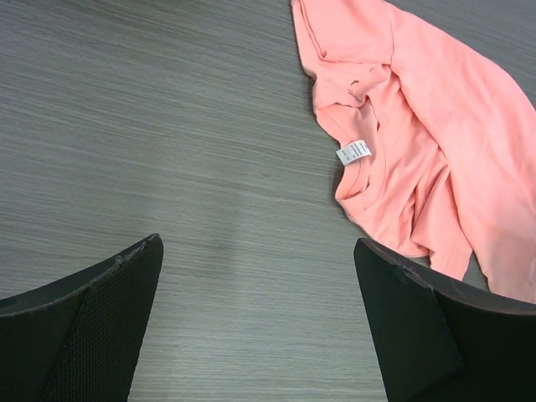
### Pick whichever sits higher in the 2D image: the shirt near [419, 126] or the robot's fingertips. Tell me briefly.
The shirt near [419, 126] is higher in the 2D image.

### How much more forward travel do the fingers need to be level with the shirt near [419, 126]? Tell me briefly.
Roughly 271 mm ahead of the tips.

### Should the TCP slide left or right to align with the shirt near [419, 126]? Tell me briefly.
The shirt near [419, 126]? right.

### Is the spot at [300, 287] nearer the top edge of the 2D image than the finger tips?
No.

